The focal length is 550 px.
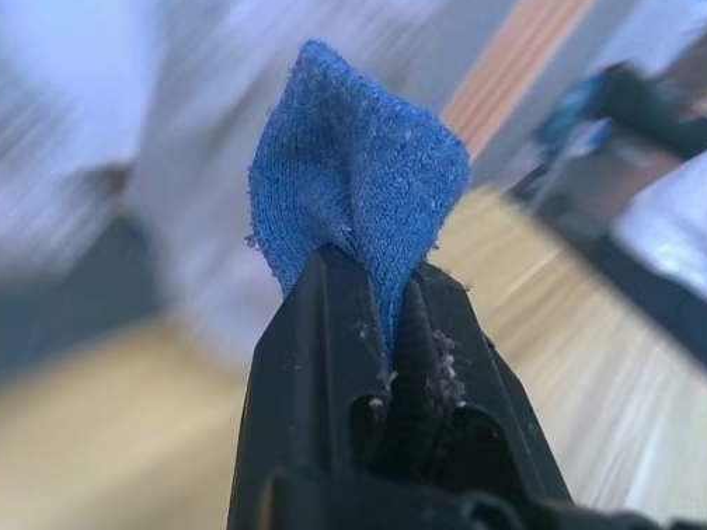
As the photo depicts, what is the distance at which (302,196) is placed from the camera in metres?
0.10

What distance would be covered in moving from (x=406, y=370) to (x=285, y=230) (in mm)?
38

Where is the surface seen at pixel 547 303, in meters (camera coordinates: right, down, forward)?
(0.150, 0.029, 0.438)

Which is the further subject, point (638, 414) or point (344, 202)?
point (638, 414)

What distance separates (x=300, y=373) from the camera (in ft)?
0.21

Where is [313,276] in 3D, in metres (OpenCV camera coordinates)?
(-0.006, 0.002, 0.077)

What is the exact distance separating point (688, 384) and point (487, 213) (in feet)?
0.68

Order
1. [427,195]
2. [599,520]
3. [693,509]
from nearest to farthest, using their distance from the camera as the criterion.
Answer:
[599,520]
[427,195]
[693,509]

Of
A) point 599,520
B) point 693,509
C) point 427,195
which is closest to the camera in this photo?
point 599,520

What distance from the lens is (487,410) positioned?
63 millimetres

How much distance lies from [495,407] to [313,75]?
65 mm

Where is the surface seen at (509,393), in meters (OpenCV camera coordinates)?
(0.019, 0.016, 0.070)

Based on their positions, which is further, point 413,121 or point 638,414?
point 638,414

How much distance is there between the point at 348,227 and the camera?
8.4cm

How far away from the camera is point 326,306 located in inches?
2.75

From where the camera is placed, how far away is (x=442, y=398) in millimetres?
64

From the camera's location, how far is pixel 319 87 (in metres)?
0.10

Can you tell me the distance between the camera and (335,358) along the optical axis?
6.4 cm

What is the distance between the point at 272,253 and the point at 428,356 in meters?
0.04

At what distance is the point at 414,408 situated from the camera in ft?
0.22

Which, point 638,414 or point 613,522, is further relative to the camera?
point 638,414
